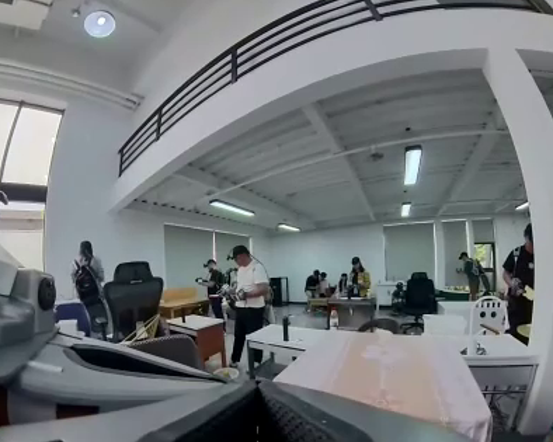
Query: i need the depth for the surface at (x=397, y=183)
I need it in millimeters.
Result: approx. 3873 mm
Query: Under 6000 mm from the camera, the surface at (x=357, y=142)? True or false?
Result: true
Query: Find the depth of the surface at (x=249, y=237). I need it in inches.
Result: approx. 231.4 in
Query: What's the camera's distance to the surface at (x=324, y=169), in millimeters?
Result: approx. 3408 mm
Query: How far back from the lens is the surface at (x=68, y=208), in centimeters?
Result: approx. 273.2 cm
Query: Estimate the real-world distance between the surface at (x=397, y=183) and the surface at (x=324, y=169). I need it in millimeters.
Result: approx. 1589 mm
